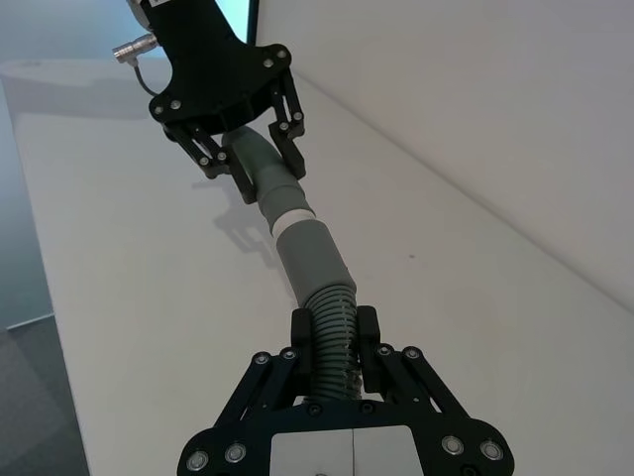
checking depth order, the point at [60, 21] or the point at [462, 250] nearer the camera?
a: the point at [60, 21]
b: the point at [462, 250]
b
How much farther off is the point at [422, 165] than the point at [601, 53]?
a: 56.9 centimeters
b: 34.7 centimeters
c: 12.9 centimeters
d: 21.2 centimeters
d
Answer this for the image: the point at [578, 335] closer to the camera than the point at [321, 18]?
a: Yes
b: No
a
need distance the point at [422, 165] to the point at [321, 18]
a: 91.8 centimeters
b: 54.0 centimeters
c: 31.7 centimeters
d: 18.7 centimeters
c
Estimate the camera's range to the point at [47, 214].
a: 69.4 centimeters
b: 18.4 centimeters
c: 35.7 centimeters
c
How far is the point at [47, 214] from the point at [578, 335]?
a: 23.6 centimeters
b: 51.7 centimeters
b
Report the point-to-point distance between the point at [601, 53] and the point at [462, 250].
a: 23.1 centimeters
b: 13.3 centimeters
a
